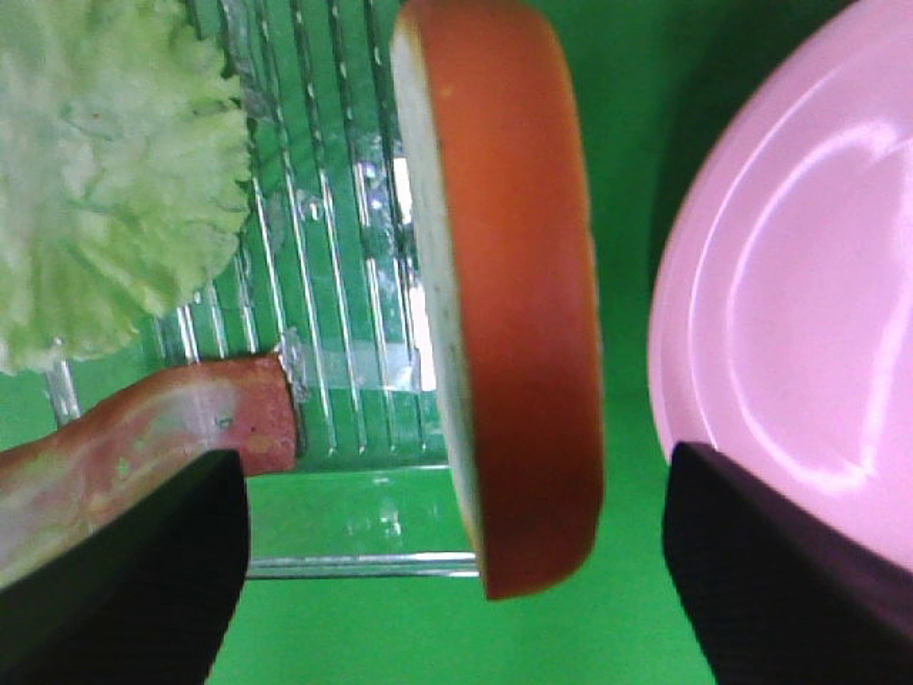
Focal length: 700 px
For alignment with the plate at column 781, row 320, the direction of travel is right.
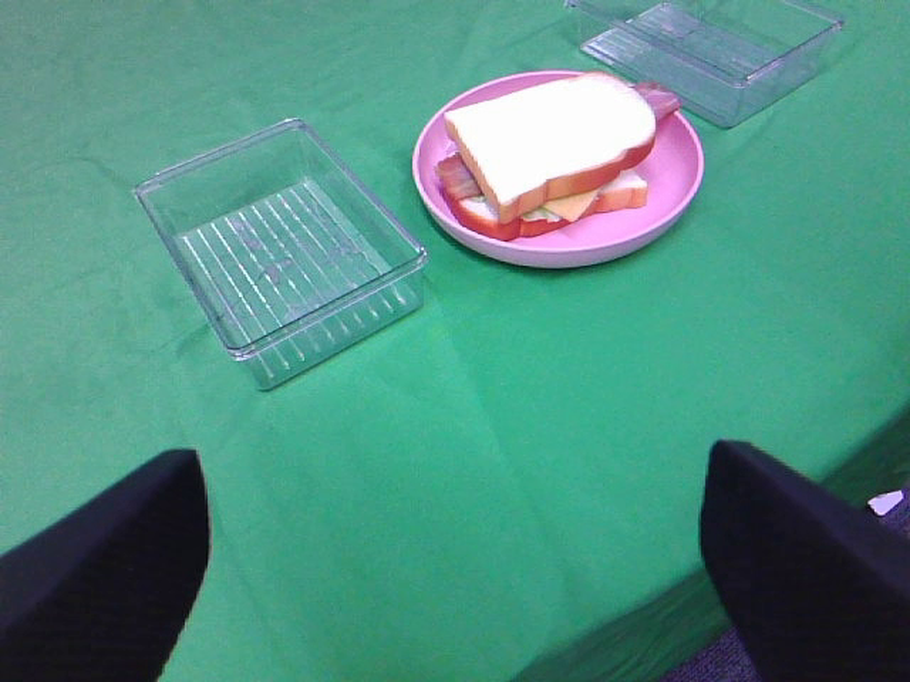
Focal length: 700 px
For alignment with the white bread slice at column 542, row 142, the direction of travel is right.
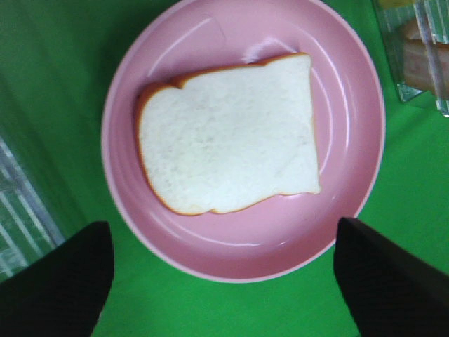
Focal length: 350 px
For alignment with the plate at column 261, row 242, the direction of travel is right.
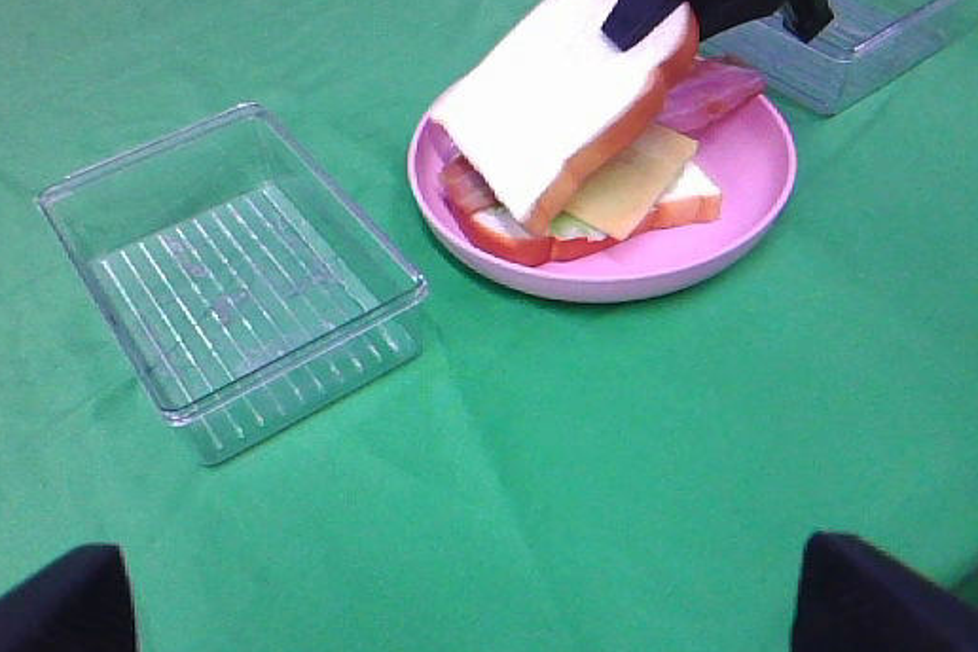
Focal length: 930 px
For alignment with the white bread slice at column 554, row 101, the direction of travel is right.
